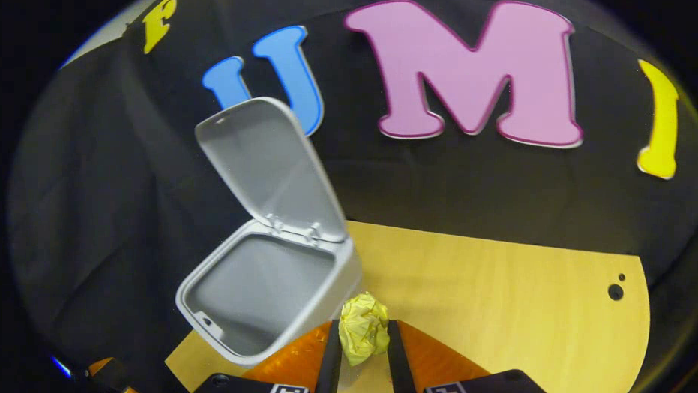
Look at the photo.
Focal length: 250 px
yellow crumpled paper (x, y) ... (365, 335)
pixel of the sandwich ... no sandwich in view
